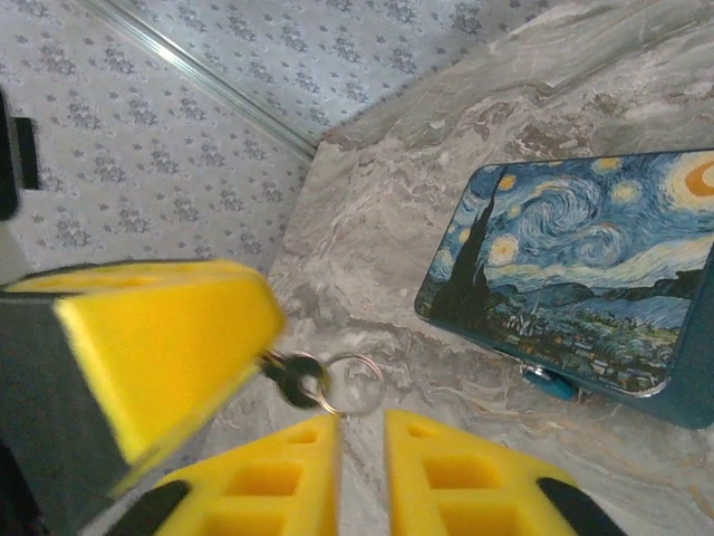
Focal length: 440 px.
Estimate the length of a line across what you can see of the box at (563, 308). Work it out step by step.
Actual size ≈ 15.3 cm
Opposite edges: (563, 160), (563, 398)
Size in the image = 398 - 160 = 238 px
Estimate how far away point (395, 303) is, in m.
0.466
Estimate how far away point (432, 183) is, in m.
0.508
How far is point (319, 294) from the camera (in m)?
0.597
